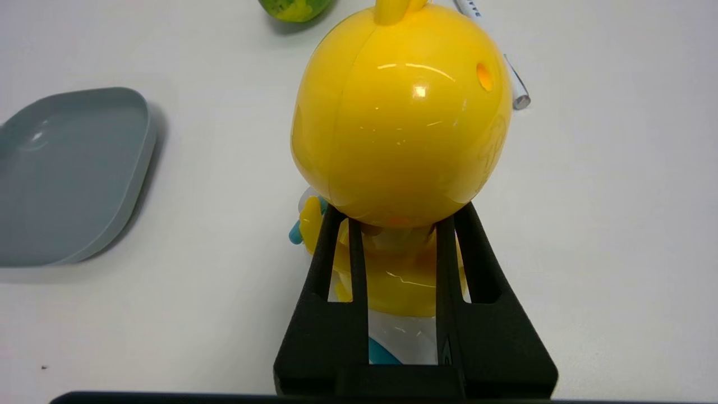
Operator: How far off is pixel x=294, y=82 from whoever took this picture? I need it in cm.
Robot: 27.2 cm
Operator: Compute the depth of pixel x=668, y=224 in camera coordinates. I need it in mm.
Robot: 181 mm
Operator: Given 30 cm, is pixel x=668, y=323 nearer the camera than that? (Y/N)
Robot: Y
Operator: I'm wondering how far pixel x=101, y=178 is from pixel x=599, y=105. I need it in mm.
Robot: 335 mm
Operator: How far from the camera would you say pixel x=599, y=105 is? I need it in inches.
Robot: 8.6 in
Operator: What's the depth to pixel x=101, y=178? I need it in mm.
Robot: 258 mm
